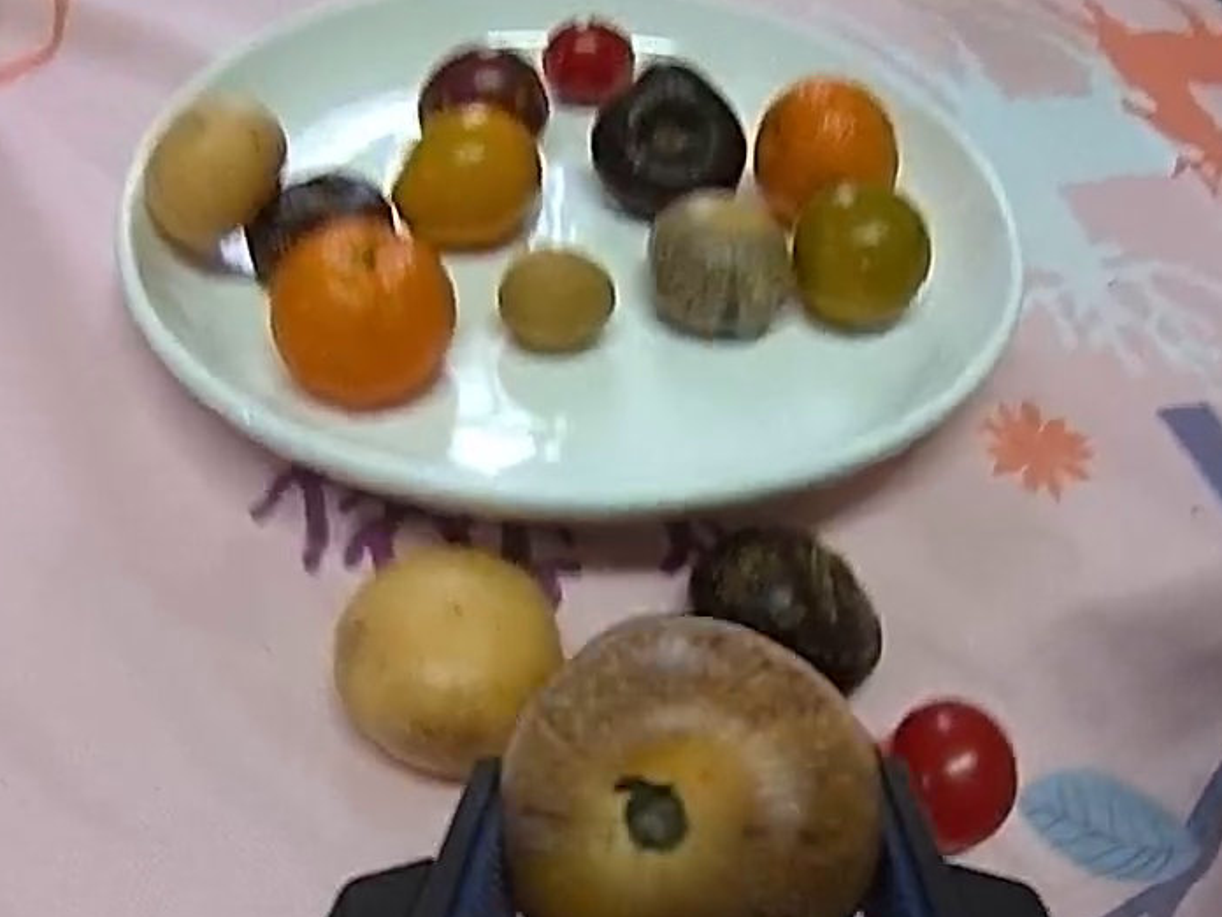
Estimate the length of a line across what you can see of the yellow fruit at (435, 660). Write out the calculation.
Actual size ≈ 4.5 cm
Edge pixels: (375, 748), (506, 559)
Apparent size = √((506 − 375)² + (748 − 559)²) = 230 px
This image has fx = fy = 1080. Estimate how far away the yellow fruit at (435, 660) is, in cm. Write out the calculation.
Depth = focal length × actual size / apparent size = 1080 × 4.5 / 230 = 21.1 cm
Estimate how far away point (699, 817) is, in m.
0.098
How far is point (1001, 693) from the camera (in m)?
0.241
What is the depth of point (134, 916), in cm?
17.9
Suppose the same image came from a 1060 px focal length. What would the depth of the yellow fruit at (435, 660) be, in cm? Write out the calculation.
Depth = focal length × actual size / apparent size = 1060 × 4.5 / 230 = 20.7 cm
